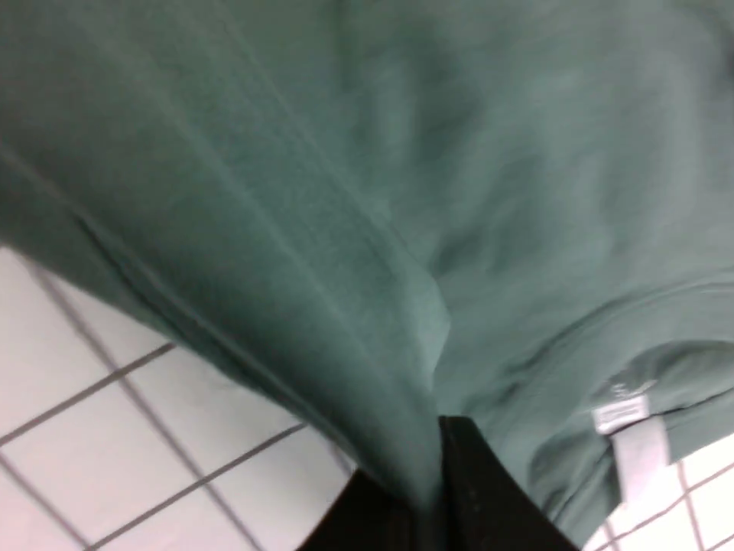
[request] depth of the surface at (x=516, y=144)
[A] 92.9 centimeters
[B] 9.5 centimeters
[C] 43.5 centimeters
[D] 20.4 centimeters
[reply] D
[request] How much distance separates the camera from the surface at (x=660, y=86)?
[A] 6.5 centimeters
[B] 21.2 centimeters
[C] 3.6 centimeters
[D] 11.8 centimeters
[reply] B
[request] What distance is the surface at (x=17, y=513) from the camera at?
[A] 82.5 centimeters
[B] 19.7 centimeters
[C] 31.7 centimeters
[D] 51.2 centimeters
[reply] B
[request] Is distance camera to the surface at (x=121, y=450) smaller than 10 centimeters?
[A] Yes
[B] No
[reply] B
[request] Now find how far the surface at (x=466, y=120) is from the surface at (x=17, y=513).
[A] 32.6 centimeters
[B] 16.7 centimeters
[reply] B
